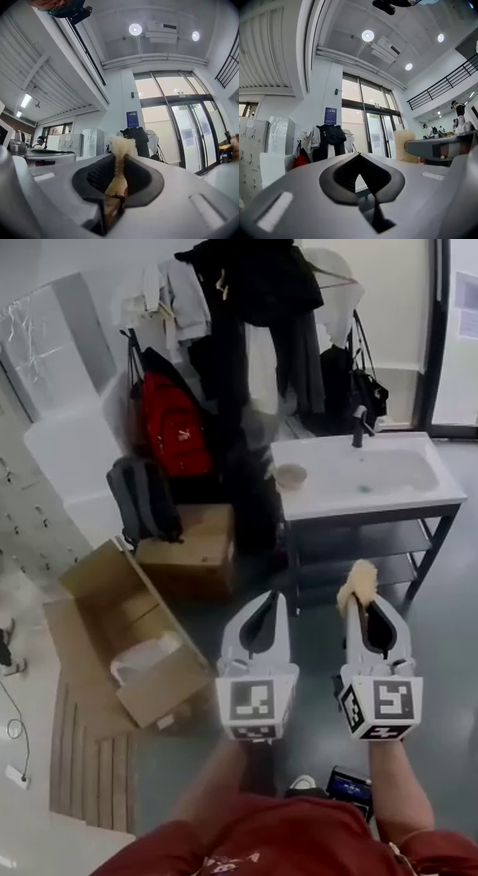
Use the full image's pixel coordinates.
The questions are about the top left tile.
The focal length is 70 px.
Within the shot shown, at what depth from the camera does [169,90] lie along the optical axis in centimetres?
241.1

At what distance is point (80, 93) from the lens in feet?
5.019

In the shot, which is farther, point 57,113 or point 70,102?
point 57,113

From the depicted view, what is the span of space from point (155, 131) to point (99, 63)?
3.756m

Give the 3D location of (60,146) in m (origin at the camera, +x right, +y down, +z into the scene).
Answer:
(-1.638, 0.758, 1.542)

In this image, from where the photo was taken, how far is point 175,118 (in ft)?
6.277

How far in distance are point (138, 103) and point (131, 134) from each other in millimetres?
1078

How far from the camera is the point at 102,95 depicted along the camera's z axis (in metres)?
2.024

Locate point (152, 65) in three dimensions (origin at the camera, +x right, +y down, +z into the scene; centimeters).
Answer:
(167.6, -276.8, 285.8)

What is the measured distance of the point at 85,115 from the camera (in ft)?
7.774

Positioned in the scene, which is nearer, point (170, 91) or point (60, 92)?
point (60, 92)

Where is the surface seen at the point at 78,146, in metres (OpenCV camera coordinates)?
(-0.960, 0.642, 1.457)

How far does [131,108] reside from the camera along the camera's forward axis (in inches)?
80.29

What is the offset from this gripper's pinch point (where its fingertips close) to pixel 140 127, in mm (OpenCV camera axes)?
(472, 128, 1390)

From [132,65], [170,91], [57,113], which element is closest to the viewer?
[170,91]

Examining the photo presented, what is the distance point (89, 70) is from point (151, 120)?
2191 mm

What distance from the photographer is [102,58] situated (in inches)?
108.64

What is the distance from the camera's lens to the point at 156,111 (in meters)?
2.261

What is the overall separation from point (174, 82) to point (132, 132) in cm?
328.3

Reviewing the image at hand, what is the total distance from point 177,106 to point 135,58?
9.556ft

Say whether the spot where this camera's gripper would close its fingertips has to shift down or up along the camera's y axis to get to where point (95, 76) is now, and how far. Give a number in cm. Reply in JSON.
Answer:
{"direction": "up", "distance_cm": 106.9}

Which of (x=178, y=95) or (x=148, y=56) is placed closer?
(x=178, y=95)

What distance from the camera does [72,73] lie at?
38.88 inches

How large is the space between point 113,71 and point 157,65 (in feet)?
7.685

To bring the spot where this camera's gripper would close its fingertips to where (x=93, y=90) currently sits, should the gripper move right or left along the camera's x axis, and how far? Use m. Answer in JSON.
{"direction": "left", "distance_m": 0.610}

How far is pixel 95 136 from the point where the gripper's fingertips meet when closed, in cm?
158.9

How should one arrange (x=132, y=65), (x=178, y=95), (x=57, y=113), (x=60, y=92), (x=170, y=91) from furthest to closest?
(x=132, y=65)
(x=57, y=113)
(x=170, y=91)
(x=178, y=95)
(x=60, y=92)
